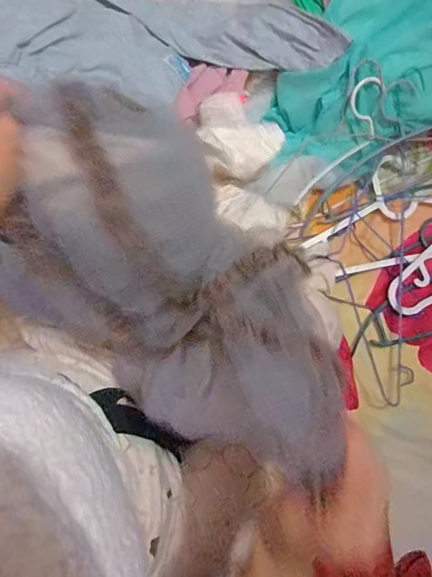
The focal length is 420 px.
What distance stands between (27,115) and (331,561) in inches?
26.09

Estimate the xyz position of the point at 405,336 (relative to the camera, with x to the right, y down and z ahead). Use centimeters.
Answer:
(28.5, 7.2, 63.0)

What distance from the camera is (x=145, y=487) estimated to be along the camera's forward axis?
460 mm

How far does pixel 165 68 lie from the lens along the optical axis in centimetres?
55.4

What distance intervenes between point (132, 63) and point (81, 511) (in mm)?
495

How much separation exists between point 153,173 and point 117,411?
0.273 metres

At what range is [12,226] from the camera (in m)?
0.335

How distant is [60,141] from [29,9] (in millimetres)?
323

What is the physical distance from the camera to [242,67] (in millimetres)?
610

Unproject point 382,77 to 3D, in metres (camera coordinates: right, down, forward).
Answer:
(0.230, -0.292, 0.559)

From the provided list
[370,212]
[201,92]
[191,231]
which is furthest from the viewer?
[370,212]

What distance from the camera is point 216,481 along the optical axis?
0.518m

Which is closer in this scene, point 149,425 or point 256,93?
point 149,425

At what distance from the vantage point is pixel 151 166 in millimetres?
334

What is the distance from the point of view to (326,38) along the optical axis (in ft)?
1.895

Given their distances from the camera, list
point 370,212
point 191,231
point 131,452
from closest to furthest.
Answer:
1. point 191,231
2. point 131,452
3. point 370,212

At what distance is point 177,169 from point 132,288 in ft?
0.360

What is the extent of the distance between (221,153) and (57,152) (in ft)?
0.503

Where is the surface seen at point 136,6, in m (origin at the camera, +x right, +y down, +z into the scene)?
(-0.114, -0.405, 0.586)

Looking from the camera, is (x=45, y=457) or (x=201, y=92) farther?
(x=201, y=92)

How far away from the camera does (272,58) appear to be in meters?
0.597

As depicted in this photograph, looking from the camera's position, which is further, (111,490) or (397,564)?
(397,564)

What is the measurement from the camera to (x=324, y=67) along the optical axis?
1.910 ft
